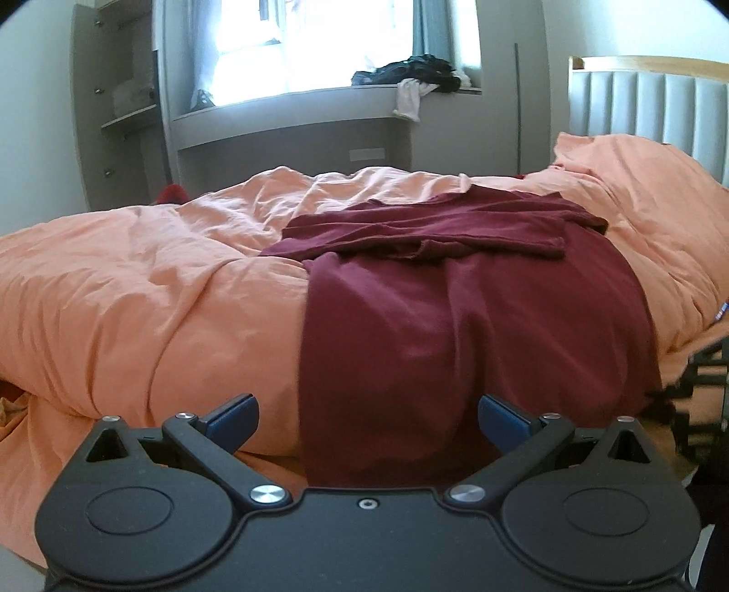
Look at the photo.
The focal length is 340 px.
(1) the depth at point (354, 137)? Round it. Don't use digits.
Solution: Two hundred fifteen centimetres.
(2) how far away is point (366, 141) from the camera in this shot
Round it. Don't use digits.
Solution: Two hundred eighteen centimetres.
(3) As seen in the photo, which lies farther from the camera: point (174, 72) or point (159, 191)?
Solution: Point (159, 191).
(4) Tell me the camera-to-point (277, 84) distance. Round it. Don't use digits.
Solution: One hundred ninety-seven centimetres.
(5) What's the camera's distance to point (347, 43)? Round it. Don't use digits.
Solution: One hundred ninety-six centimetres.
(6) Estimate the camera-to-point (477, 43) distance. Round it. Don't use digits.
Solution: One hundred forty-nine centimetres.
